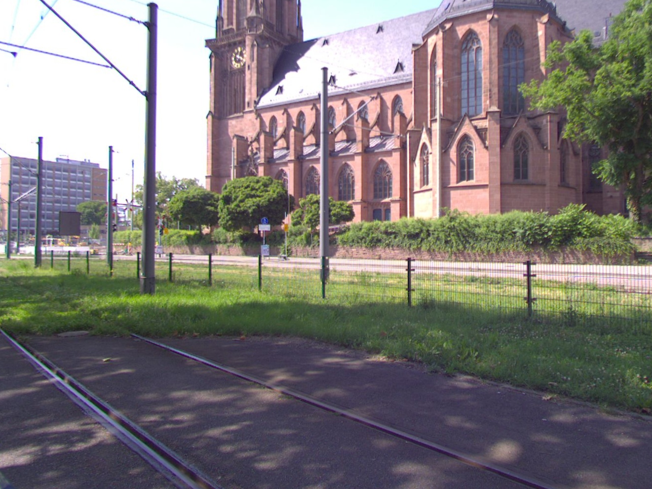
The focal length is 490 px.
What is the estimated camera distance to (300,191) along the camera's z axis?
63.4 m

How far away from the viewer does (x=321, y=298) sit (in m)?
12.0

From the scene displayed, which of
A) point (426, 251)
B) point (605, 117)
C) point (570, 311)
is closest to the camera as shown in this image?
point (570, 311)

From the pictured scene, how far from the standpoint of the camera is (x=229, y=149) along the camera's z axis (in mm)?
78502

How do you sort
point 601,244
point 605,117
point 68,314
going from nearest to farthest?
point 68,314
point 601,244
point 605,117

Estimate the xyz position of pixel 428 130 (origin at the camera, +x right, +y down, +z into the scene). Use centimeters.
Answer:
(928, -1003, 4356)

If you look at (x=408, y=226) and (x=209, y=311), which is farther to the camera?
(x=408, y=226)

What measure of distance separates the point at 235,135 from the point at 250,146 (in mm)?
11135

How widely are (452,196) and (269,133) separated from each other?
38.6 meters

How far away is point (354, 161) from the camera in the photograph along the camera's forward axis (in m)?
57.4

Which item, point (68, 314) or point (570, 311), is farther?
point (68, 314)

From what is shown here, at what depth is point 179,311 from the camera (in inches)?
379

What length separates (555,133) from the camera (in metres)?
38.4

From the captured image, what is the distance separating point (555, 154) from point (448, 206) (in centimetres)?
953

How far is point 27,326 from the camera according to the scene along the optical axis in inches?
348

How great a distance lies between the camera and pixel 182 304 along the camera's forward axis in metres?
11.7

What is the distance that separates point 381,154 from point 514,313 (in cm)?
4888

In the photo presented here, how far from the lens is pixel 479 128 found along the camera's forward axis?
130ft

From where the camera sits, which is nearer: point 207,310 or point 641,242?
point 207,310

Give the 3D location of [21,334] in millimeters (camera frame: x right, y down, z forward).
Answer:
(-4917, 1411, 8639)

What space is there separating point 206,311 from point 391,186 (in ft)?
158

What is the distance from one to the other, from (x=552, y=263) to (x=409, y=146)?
20.3m

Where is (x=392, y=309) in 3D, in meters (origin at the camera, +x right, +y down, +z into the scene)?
(1.33, 1.24, 9.75)
